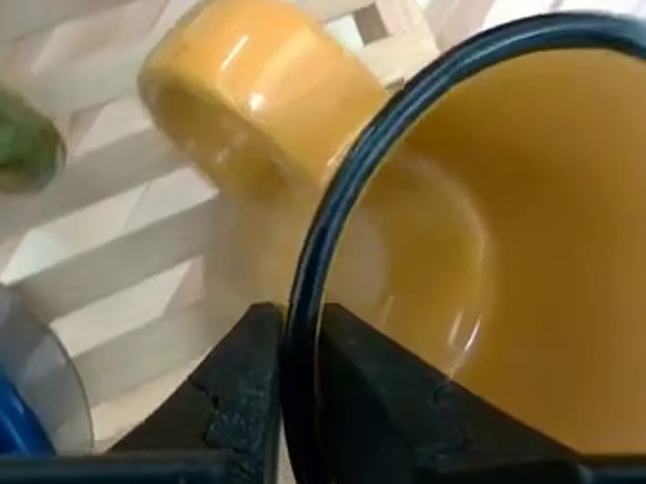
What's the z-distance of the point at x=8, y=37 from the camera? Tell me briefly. Measured from the camera, the point at x=8, y=37 is 17.4 cm away.
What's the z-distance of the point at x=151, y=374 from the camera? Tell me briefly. Measured from the camera, the point at x=151, y=374 is 18.8 cm away.
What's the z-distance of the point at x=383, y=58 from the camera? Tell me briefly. Measured from the camera, the point at x=383, y=58 is 21.8 cm away.
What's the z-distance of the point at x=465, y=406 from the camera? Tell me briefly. Measured from the camera, the point at x=465, y=406 is 7.1 cm away.
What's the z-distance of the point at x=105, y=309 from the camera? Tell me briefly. Measured from the camera, the point at x=105, y=309 is 18.3 cm away.
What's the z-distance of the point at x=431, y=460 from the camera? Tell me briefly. Measured from the camera, the point at x=431, y=460 is 5.9 cm away.
